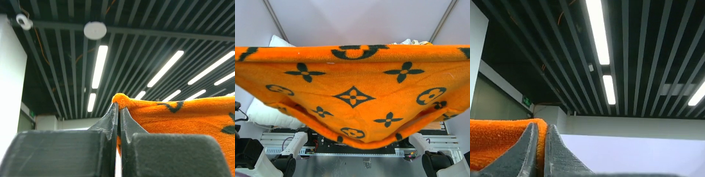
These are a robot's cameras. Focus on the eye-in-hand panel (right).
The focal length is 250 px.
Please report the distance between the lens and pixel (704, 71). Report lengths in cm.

302.9

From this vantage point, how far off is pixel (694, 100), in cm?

368.4

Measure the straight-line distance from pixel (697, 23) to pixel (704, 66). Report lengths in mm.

767

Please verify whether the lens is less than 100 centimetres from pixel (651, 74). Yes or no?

No

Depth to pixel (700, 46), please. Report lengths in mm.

2587

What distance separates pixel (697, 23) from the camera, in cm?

229.7

